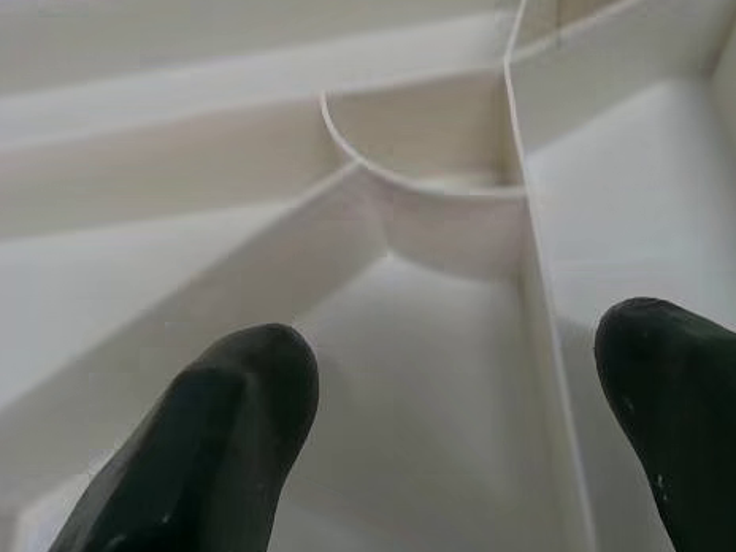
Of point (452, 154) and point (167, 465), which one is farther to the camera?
point (452, 154)

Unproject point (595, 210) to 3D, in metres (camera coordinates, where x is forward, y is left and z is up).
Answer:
(0.125, -0.045, 0.013)

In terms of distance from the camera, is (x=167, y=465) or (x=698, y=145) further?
(x=698, y=145)

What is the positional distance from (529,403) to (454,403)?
13mm

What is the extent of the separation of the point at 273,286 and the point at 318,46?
0.203 feet

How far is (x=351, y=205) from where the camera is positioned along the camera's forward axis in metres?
0.126

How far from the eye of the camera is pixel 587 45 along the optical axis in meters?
0.120

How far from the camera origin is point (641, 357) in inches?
3.39

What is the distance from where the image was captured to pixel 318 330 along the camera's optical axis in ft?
0.425

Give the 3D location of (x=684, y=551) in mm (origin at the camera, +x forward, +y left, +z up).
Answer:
(75, -37, -32)

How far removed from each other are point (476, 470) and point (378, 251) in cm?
4.7

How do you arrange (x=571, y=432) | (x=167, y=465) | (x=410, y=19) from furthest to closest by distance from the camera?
(x=410, y=19) > (x=571, y=432) > (x=167, y=465)

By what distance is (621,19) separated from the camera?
4.63 inches

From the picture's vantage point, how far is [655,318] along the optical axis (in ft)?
0.292

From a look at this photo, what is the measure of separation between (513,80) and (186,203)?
74 mm

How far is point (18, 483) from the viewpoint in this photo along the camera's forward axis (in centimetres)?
12.5

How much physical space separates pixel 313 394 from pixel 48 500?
0.065 meters

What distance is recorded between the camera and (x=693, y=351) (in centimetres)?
7.5

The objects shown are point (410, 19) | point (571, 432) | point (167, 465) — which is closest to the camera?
point (167, 465)

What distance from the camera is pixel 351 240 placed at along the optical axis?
12.9 cm

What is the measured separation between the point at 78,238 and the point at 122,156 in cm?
2.5

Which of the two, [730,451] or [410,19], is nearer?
[730,451]

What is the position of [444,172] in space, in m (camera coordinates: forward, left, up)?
(0.131, -0.016, 0.021)
